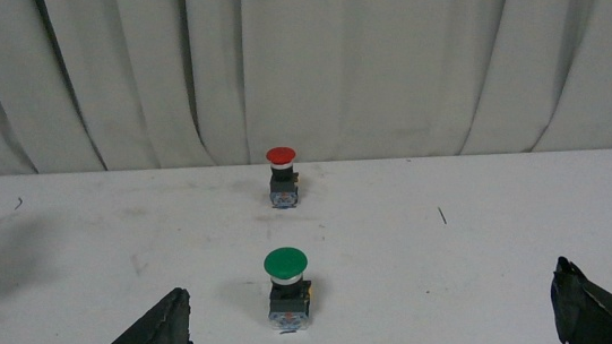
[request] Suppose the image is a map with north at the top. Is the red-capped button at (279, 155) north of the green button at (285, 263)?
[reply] yes
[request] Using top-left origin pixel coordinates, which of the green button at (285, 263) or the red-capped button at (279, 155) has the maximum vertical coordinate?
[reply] the green button
